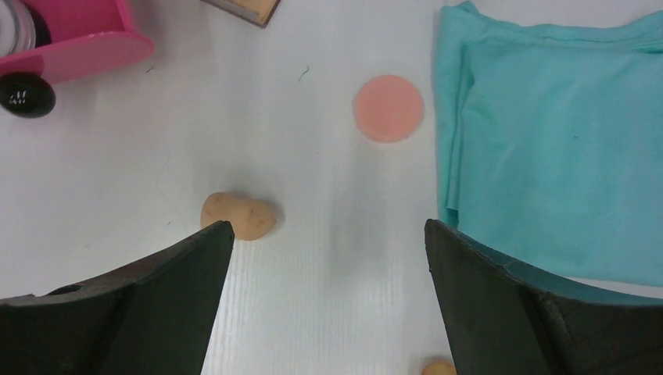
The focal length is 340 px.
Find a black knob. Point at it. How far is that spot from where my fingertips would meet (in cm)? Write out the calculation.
Where the fingertips would meet: pixel (326, 226), depth: about 15.0 cm
Black knob: pixel (26, 91), depth: about 21.8 cm
Ahead = object depth - fingertip depth = 21.8 - 15.0 = 6.8 cm
Right of the fingertips: about -19.6 cm
Down from the fingertips: about -8.0 cm
Straight-line distance = sqrt(ahead^2 + right^2 + down^2) = sqrt(6.8^2 + (-19.6)^2 + (-8.0)^2) = 22.2 cm
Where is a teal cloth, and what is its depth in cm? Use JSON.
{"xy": [549, 89], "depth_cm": 27.4}
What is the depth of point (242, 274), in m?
0.28
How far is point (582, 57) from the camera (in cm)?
27.9
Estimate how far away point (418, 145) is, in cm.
28.8
